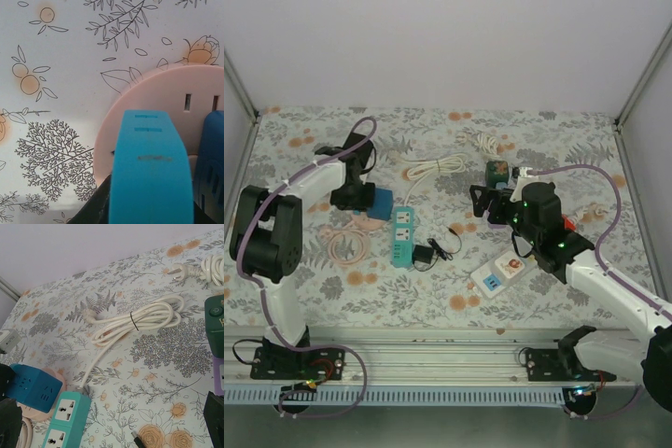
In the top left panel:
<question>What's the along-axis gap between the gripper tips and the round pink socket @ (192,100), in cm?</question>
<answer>3 centimetres</answer>
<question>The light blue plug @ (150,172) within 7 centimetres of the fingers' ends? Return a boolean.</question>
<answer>True</answer>
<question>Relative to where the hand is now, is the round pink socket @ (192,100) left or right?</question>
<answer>Right</answer>
